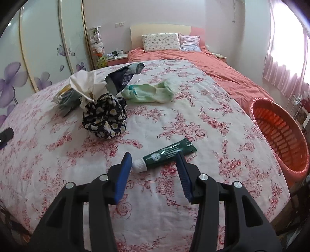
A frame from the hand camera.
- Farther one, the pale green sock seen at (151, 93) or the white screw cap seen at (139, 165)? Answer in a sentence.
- The pale green sock is the more distant one.
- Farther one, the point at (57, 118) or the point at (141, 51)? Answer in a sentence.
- The point at (141, 51) is the more distant one.
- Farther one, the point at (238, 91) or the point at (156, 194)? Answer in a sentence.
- The point at (238, 91) is the more distant one.
